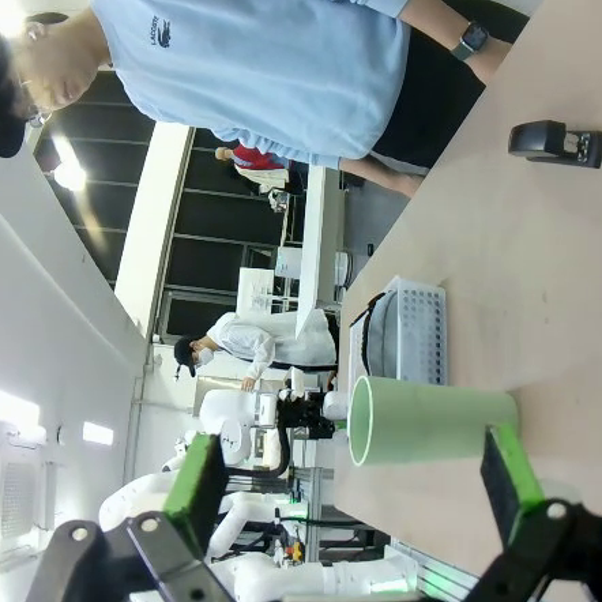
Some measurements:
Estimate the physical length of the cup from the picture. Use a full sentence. In the real world, the longest dimension of the cup is about 7 inches.
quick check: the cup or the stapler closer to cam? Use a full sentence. Depth-wise, of the cup and the stapler, the nearer is the stapler.
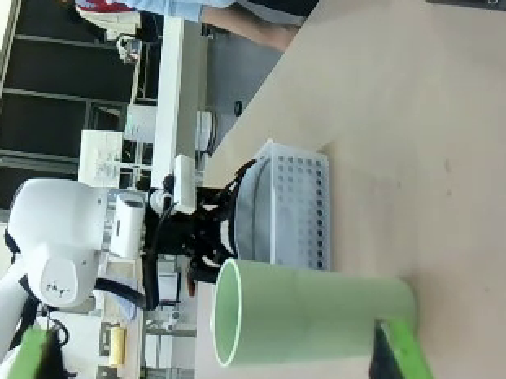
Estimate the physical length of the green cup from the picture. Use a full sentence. In the real world, the longest dimension of the green cup is about 7 inches.
